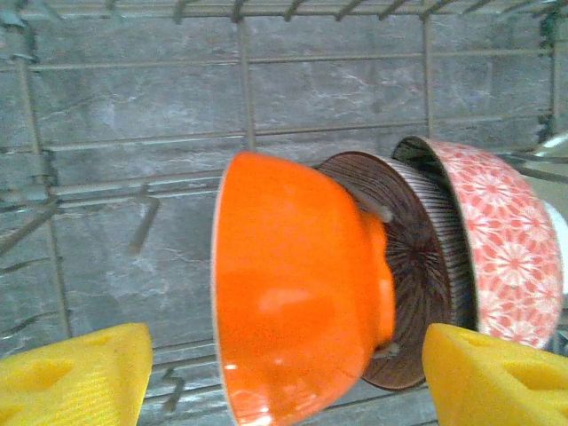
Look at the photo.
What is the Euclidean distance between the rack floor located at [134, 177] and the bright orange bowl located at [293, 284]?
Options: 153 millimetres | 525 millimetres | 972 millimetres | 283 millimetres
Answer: 153 millimetres
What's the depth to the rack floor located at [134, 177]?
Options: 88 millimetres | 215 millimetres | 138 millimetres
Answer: 215 millimetres
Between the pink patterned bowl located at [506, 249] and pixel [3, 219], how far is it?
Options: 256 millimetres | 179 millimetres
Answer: 256 millimetres
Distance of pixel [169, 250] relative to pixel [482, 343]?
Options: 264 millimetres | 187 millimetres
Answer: 187 millimetres
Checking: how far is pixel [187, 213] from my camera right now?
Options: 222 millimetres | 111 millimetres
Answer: 222 millimetres
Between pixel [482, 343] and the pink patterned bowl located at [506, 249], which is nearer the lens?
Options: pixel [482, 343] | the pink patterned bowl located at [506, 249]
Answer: pixel [482, 343]
